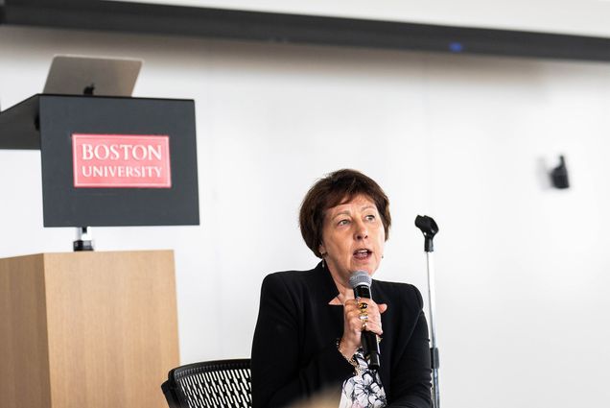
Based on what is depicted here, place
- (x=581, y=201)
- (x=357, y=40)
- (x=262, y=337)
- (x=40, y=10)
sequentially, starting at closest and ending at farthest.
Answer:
(x=262, y=337), (x=40, y=10), (x=357, y=40), (x=581, y=201)

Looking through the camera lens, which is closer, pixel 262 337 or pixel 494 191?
pixel 262 337

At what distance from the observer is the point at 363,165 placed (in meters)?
10.3

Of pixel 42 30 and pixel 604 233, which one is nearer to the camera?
pixel 42 30

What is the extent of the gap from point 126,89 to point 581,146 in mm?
5949

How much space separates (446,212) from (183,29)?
2.56 metres

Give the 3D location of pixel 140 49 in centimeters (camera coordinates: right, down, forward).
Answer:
(-84, -79, 923)

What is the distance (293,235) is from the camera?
32.4 feet

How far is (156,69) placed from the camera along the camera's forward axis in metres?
9.33

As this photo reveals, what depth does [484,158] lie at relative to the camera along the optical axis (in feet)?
36.1

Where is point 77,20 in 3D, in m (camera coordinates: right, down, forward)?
(-1.05, -0.85, 8.32)

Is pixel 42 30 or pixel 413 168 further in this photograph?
pixel 413 168

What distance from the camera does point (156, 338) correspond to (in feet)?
17.5

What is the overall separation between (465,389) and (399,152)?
1.46 meters

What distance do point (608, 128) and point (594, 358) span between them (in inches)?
60.2

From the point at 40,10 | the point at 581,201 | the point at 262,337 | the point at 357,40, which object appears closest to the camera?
the point at 262,337

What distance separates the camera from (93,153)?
517 centimetres

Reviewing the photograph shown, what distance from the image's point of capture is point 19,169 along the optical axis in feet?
28.6

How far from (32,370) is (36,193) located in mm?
3563

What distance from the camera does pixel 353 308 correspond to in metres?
4.03

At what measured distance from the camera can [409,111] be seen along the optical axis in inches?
420

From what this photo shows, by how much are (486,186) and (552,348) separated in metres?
1.11

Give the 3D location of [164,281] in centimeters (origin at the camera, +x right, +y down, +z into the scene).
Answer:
(-42, 23, 541)
